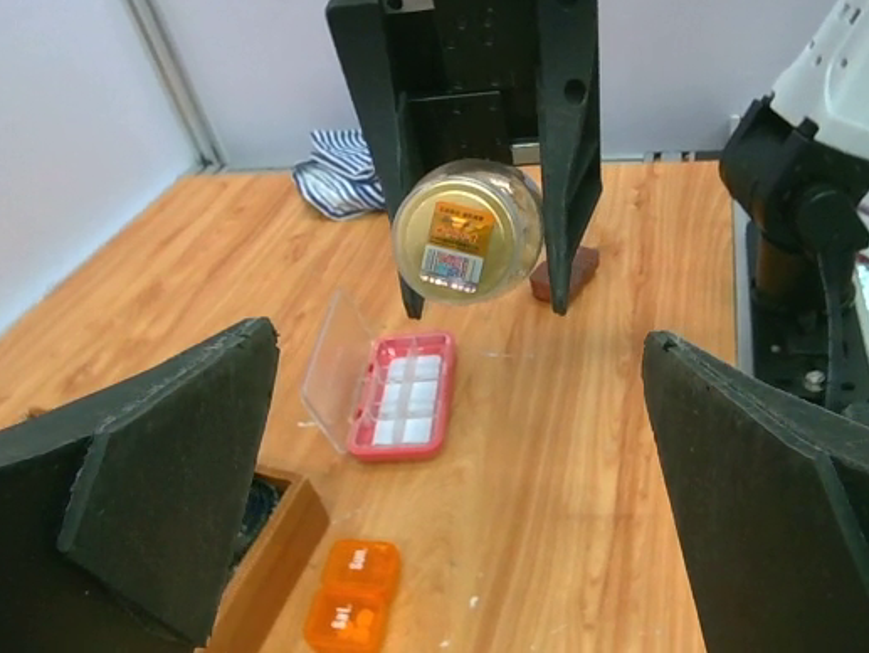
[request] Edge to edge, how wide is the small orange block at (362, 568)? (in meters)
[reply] 0.027 m
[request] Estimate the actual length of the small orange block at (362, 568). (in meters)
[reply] 0.043 m
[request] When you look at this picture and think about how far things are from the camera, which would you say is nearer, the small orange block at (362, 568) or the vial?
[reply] the vial
